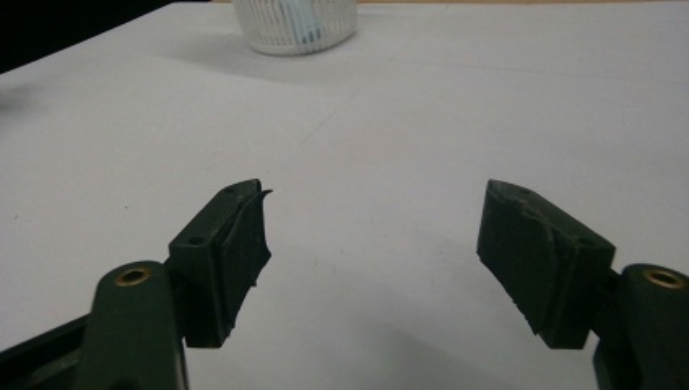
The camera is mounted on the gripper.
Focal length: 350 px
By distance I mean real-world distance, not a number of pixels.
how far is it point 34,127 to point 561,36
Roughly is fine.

Measured point to point, point 34,127 and point 561,36 are 472 mm apart.

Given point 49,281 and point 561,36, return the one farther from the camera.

Given point 49,281 and point 561,36, the farther one from the lens is point 561,36.

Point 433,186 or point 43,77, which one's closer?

Of point 43,77 and point 433,186, the lower depth value goes to point 433,186.

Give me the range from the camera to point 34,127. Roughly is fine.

Relative to the camera, point 34,127 sits at a depth of 321 mm.

